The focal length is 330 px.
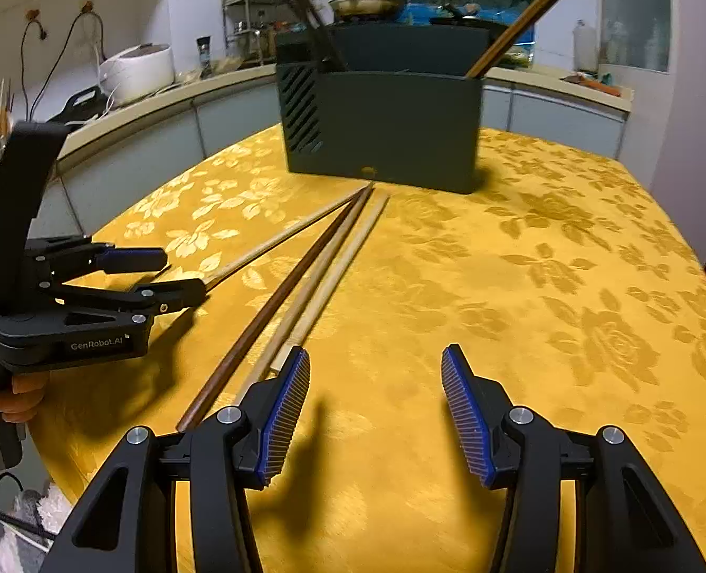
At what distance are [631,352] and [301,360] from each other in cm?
18.8

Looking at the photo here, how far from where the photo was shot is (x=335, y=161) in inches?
12.81

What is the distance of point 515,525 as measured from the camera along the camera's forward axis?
44 millimetres

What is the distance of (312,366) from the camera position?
6.27 inches

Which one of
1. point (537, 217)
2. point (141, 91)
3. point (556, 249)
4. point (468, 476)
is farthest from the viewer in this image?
point (141, 91)

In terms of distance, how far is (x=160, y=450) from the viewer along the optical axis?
2.77 inches

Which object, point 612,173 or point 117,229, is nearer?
point 117,229

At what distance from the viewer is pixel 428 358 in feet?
0.518

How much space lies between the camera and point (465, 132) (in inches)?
9.96

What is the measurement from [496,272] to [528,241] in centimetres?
5.6

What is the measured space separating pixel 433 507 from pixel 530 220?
0.245 metres

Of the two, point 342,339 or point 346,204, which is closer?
point 342,339

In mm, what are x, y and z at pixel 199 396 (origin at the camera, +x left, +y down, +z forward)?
(76, 54, 141)

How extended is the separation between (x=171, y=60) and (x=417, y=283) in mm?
1239

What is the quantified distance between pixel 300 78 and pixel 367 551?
14.21 inches

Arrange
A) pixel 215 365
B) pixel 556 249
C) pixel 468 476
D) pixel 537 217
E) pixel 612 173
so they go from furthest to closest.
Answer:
pixel 612 173, pixel 537 217, pixel 556 249, pixel 215 365, pixel 468 476

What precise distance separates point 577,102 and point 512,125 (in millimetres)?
235

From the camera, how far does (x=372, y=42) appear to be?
0.260 m

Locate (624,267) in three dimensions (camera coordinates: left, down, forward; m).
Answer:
(-0.222, -0.014, 0.198)

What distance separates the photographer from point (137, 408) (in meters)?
0.138

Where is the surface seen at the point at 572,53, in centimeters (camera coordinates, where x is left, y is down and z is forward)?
(-94.9, -103.0, 90.4)

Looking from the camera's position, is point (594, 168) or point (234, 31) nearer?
point (594, 168)

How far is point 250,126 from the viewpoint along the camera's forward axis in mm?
971
